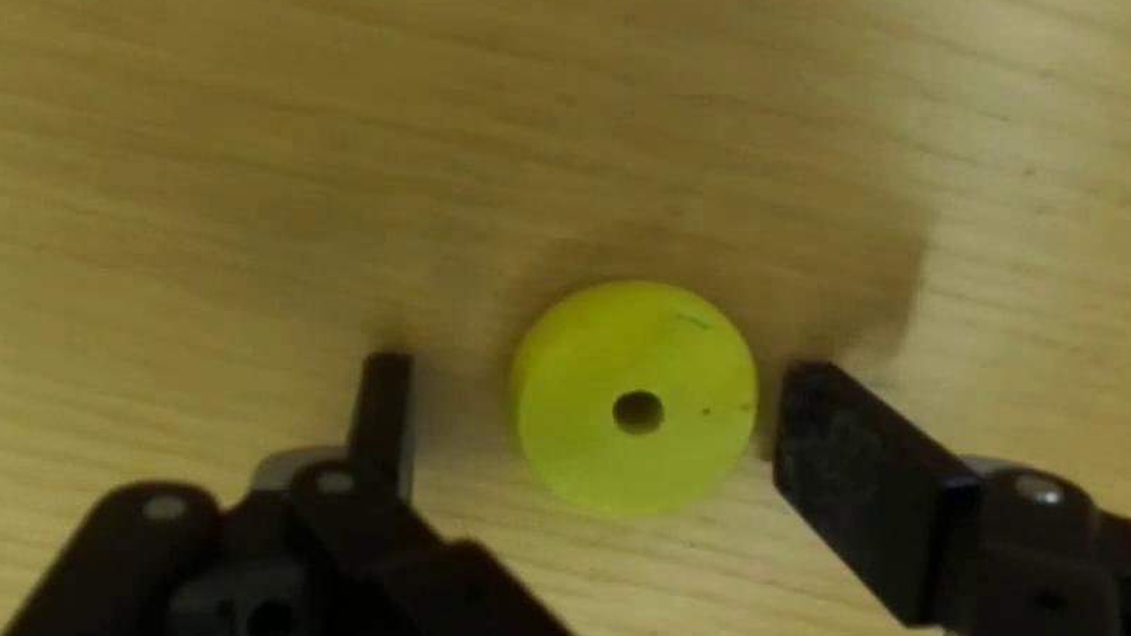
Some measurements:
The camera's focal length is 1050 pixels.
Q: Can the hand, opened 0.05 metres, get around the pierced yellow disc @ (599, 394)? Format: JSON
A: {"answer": true}
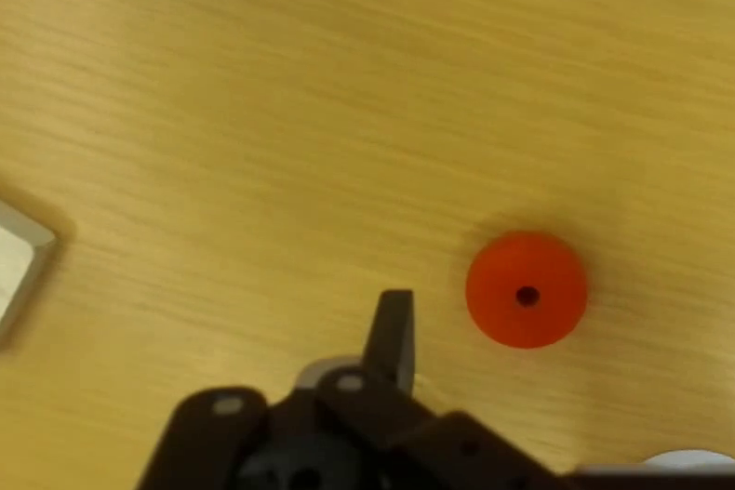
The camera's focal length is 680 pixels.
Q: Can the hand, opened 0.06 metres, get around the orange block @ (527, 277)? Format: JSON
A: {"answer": true}
